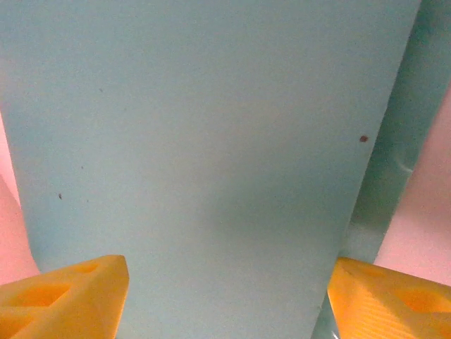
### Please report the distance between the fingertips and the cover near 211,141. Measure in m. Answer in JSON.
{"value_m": 0.045}

